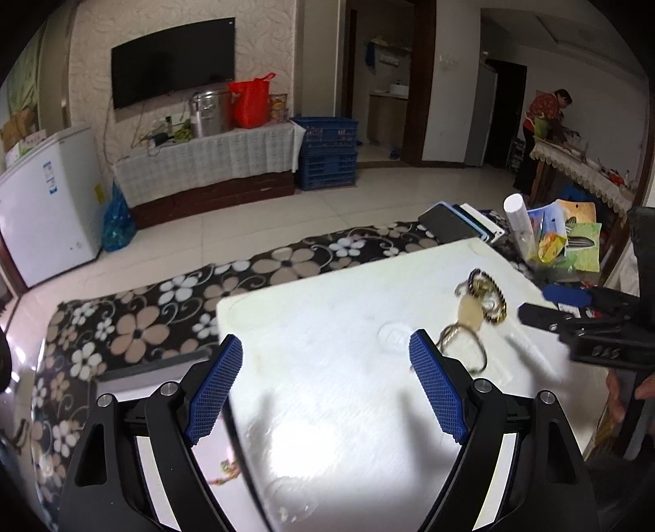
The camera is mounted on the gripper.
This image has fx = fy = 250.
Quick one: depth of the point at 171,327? 29.3 cm
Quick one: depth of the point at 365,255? 42.9 cm
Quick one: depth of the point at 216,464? 16.8 cm
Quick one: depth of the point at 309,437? 12.7 cm
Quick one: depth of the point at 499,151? 291.3 cm
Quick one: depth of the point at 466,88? 193.3 cm
